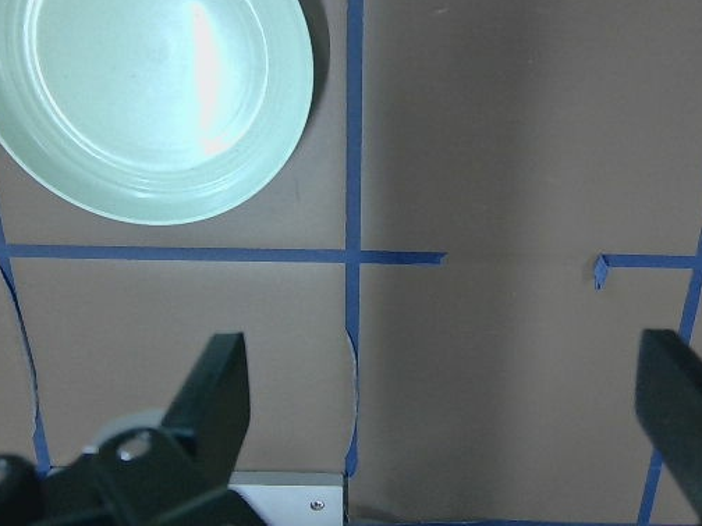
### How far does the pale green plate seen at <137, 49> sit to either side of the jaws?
170 millimeters to the left

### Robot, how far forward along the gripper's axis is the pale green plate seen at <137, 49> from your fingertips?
roughly 244 millimeters

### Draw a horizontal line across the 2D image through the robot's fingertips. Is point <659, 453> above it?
no

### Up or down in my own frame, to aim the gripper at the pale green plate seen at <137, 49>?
up

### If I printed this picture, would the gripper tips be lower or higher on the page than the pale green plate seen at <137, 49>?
lower

